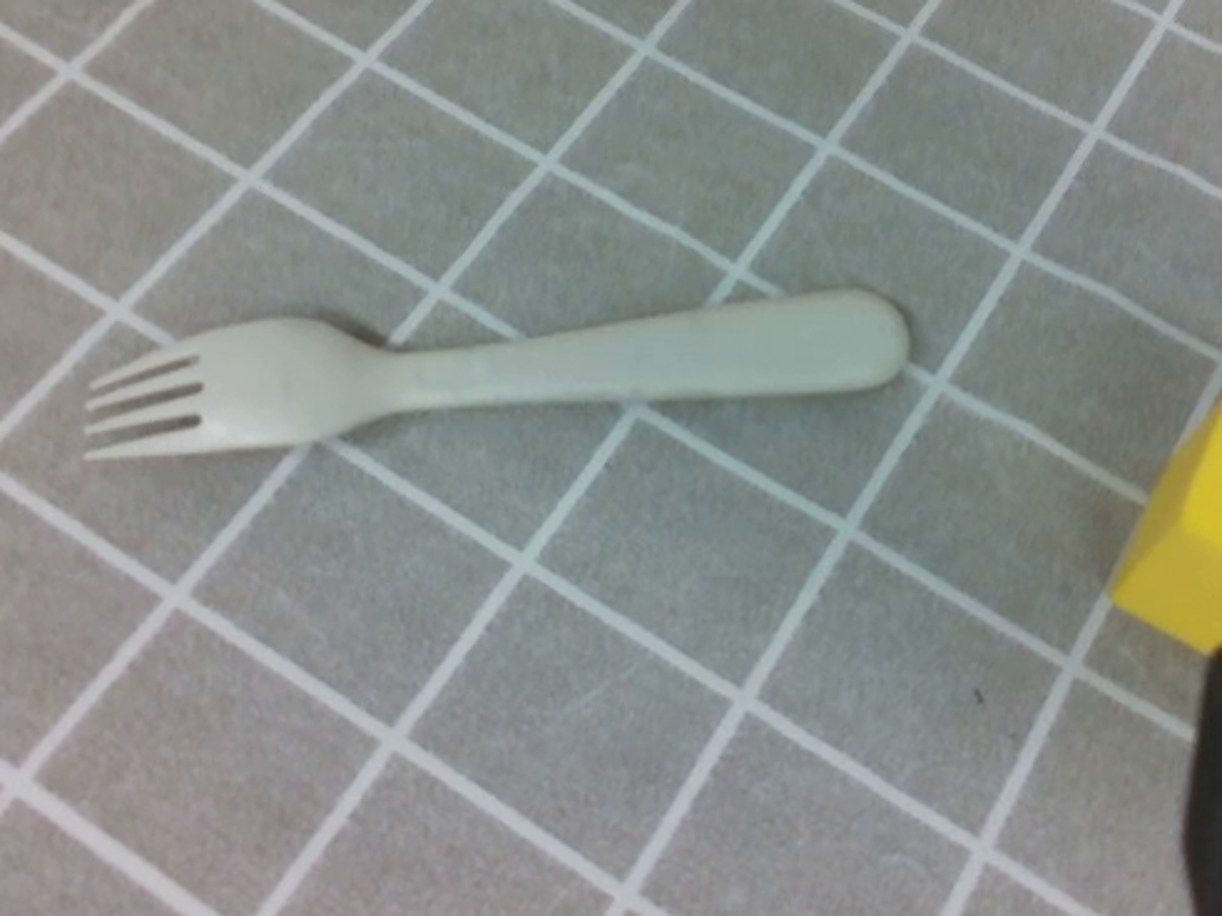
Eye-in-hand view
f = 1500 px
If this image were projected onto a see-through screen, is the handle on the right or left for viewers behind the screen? left
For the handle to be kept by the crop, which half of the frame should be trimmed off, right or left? left
